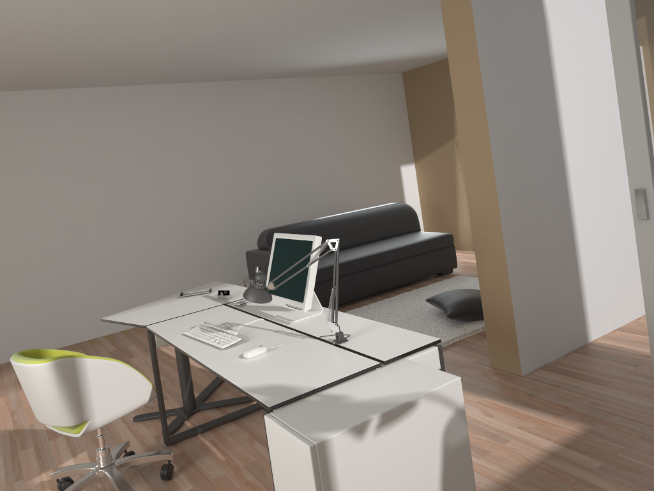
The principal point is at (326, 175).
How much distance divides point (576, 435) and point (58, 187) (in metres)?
5.14

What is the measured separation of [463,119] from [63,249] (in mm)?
4332

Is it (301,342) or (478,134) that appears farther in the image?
(478,134)

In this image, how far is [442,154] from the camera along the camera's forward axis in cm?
786

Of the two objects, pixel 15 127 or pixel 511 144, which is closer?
pixel 511 144

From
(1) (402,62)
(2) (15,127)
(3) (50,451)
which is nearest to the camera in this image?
(3) (50,451)

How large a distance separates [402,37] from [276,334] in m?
3.84

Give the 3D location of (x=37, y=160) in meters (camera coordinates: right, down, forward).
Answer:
(-2.93, -0.15, 5.69)

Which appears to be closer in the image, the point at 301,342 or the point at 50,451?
the point at 301,342

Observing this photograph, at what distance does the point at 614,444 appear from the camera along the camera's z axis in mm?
2612

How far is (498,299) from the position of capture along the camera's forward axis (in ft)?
11.7

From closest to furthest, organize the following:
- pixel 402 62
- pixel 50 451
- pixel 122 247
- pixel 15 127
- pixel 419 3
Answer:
pixel 50 451
pixel 419 3
pixel 15 127
pixel 122 247
pixel 402 62

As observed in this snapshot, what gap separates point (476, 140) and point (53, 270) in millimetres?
4474

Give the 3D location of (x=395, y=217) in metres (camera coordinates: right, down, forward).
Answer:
(0.83, 0.51, 6.86)

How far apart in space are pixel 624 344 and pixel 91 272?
495 cm

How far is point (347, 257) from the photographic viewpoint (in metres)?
5.80

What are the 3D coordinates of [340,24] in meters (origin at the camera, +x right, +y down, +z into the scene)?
(0.11, -1.29, 4.80)

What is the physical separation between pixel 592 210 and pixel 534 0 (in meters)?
1.51

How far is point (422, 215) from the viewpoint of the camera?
8376 millimetres

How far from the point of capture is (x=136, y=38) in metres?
4.32

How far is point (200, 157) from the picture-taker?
6609 mm

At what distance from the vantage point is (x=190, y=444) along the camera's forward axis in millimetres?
3209

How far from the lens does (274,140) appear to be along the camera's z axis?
7.14m
